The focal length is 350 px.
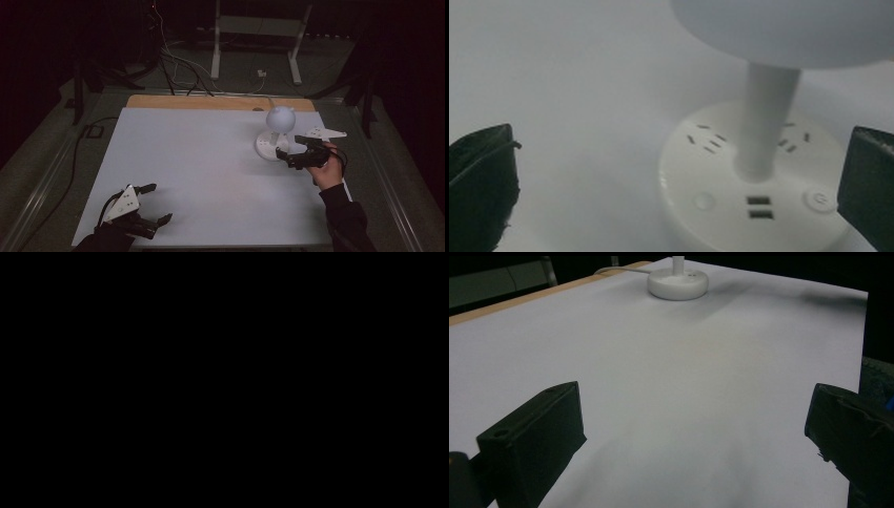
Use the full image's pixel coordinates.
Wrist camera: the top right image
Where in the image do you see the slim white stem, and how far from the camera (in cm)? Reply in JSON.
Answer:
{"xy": [764, 121], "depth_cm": 17.2}

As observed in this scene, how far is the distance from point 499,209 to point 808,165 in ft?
0.606

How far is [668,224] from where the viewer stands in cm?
22.5

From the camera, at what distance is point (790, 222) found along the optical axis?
0.192 m

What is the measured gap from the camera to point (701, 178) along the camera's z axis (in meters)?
0.212

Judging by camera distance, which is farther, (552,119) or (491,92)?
(491,92)

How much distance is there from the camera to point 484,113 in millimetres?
295

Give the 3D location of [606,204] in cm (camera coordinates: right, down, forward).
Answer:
(-4.5, 5.3, 23.5)

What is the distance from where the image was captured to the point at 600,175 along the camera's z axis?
250 mm

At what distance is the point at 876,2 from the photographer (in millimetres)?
101

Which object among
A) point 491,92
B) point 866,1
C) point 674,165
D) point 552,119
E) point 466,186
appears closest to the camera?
point 466,186

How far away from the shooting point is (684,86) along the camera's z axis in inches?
12.06

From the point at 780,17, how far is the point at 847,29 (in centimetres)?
1.9

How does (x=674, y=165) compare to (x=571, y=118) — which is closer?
(x=674, y=165)

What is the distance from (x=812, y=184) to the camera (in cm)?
20.6

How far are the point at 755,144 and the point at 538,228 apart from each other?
15.0cm

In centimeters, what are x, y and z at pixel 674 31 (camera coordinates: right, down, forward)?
(0.3, -9.9, 36.0)

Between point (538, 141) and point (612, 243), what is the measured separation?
10.9cm
